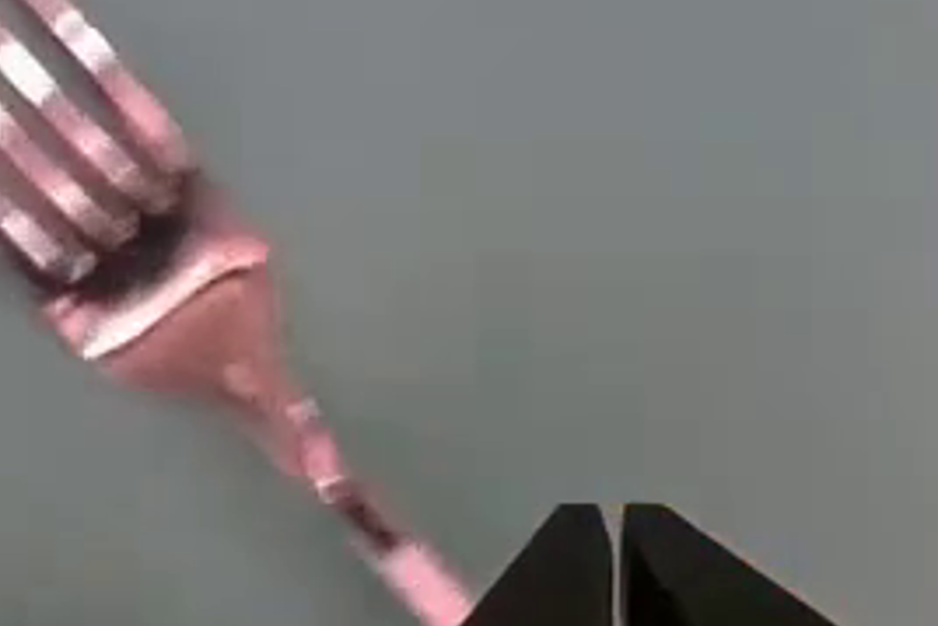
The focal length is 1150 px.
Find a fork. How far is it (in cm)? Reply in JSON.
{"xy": [138, 253], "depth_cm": 14.4}
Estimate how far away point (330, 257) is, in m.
0.148
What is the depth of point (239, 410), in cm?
14.5
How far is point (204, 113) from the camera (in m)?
0.147
